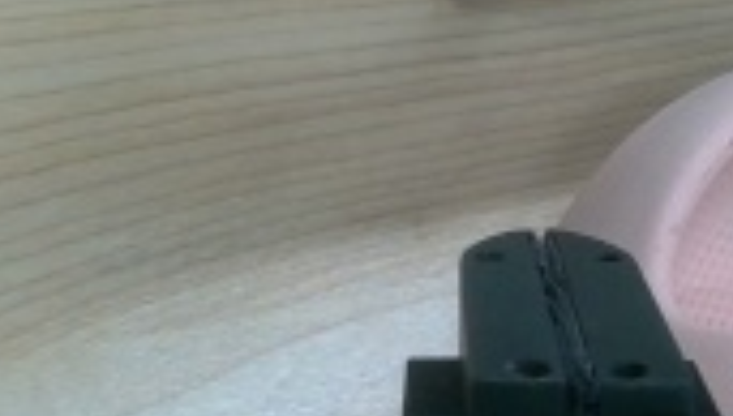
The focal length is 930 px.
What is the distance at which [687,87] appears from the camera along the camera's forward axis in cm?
17.2

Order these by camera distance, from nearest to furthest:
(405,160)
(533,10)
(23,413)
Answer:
(23,413) < (405,160) < (533,10)

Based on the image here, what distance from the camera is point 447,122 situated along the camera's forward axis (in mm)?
160

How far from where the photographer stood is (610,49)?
0.570 feet

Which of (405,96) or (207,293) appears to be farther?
(405,96)

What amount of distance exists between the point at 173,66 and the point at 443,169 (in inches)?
1.80

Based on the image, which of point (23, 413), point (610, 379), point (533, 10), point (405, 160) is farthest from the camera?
point (533, 10)

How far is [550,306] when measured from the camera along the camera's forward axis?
9.7cm

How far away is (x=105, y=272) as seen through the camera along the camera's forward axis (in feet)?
0.45

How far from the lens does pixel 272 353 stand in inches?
5.34

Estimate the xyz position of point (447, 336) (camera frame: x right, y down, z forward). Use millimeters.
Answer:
(13, 20, 141)

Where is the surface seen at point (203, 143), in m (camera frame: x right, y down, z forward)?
(-0.025, -0.009, 0.150)

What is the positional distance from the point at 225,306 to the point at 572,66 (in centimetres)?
7.7

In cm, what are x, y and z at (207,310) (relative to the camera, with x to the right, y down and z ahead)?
(-2.2, 1.5, 13.7)

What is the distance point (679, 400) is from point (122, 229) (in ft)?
0.29

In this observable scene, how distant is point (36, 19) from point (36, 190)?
1.19 inches

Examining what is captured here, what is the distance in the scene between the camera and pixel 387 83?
16.1 centimetres

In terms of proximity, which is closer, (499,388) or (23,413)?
(499,388)

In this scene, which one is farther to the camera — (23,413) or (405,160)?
(405,160)

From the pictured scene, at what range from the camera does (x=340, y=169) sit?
0.15m

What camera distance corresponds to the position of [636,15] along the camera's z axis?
17.9 cm

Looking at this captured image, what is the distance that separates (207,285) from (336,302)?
0.02 meters
